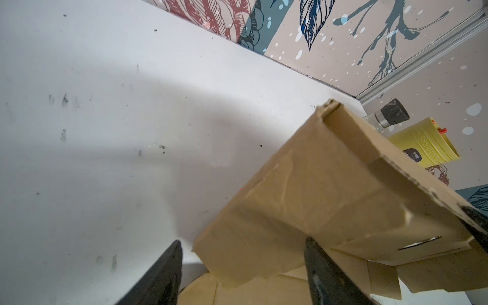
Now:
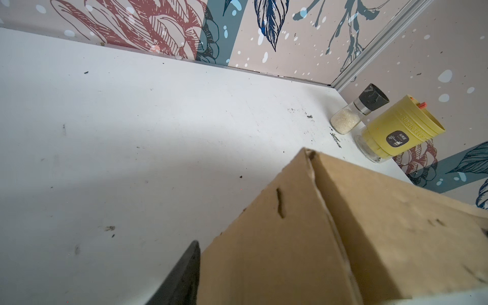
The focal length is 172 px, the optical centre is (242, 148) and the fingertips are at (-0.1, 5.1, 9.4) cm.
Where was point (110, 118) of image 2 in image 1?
[169, 70]
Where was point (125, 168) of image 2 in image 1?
[176, 109]
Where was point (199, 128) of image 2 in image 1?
[233, 98]
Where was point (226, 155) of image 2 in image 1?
[252, 125]
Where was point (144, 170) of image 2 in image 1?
[189, 115]
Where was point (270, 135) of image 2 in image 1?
[290, 121]
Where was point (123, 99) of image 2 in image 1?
[178, 58]
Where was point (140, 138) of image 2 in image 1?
[188, 91]
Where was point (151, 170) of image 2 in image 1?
[194, 117]
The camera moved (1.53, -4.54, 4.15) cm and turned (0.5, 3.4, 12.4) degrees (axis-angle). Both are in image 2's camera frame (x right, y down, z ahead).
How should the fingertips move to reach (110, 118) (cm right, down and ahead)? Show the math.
Same point in image 1: (169, 70)
Lens distortion: small
With the camera's turn undone = (169, 70) rotated by (-0.5, -3.4, -12.4) degrees = (141, 89)
Shift in x = 141 − 110 = 31 px
Pixels from centre = 141 − 242 = -101 px
Depth = (focal length × move right − pixels from centre × move ahead) ÷ shift = (172 × 1.53 − (-101) × 4.15) ÷ 31 = (263.16 − (-419.15)) ÷ 31 = 682.31 ÷ 31 = 22.0 cm
Right of the camera = (x − centre x) × depth ÷ focal length = (110 − 242) × 22.0 ÷ 172 = -16.9 cm
Down from the camera = (y − centre y) × depth ÷ focal length = (118 − 148) × 22.0 ÷ 172 = -3.8 cm
From the fingertips = (right, down, depth) − fingertips = (-16.9, -3.8, 22.0) − (-0.1, 5.1, 9.4) = (-16.8, -8.9, 12.6) cm
Between the fingers? no
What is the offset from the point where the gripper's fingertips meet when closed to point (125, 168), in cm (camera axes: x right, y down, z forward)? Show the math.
Same point in image 1: (176, 109)
Lens distortion: small, but non-square pixels can throw off triangulation
Estimated depth ≈ 18.8 cm
Right of the camera ≈ -12.8 cm
Down from the camera ≈ 2.0 cm
From the fingertips = (right, down, depth) − fingertips = (-12.8, 2.0, 18.8) − (-0.1, 5.1, 9.4) = (-12.7, -3.1, 9.4) cm
Between the fingers? no
